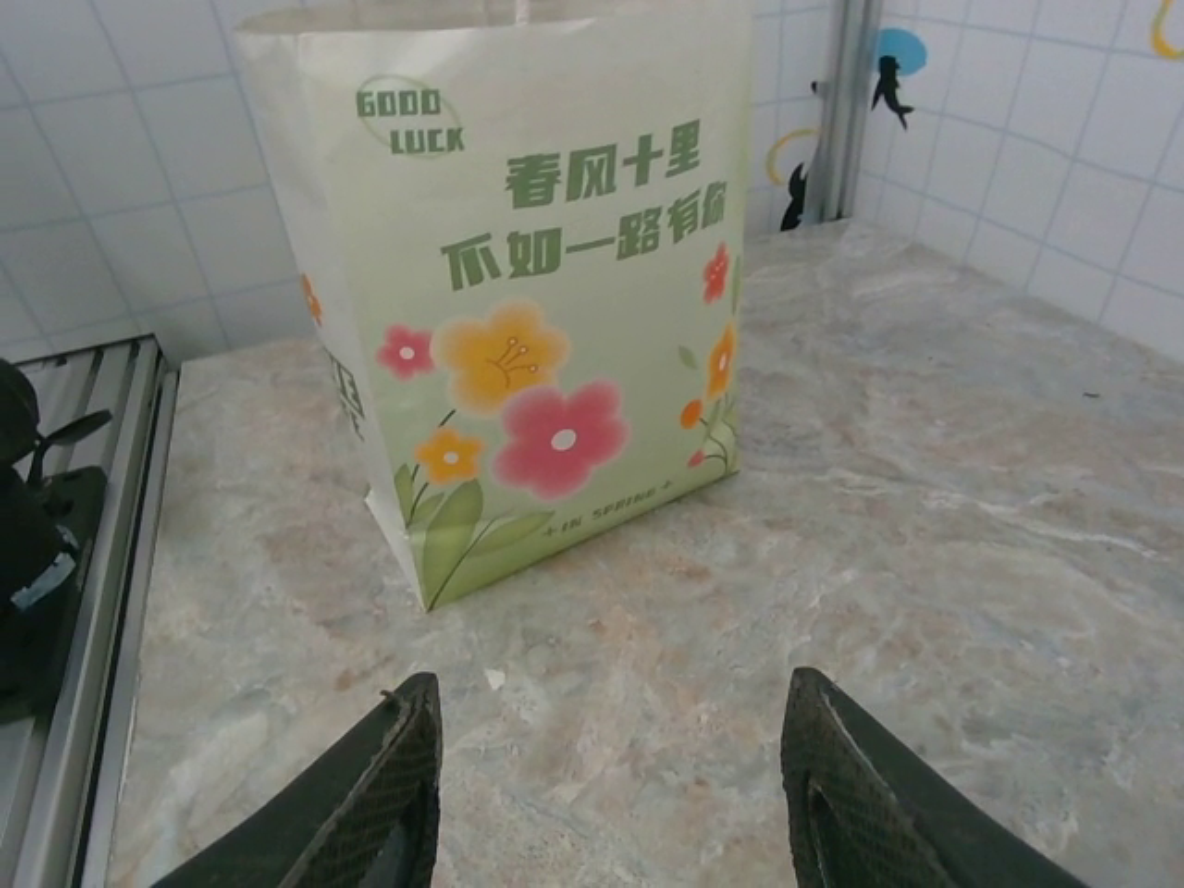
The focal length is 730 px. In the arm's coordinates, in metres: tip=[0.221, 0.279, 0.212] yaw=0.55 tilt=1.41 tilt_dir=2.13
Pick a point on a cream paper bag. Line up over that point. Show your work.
Cream paper bag: at (511, 193)
Going straight down, the gripper lands: below the picture
Gap right in the picture ≈ -0.035 m
Gap up in the picture ≈ 0.208 m
Picture right, in the arm's axes = (cos(yaw), sin(yaw)) = (cos(0.55), sin(0.55)) = (0.853, 0.523)
Picture up, in the arm's axes = (-sin(yaw), cos(yaw)) = (-0.523, 0.853)
Move = gap right × picture right + gap up × picture up = -0.035 × (0.853, 0.523) + 0.208 × (-0.523, 0.853) = (-0.139, 0.159) m
New position = tip + move = (0.221, 0.279) + (-0.139, 0.159) = (0.082, 0.438) m
Distance to move = √((-0.139)² + 0.159²) = 0.211 m
Already lined up (within 0.02 m)? 0.211 ≥ 0.02, so no
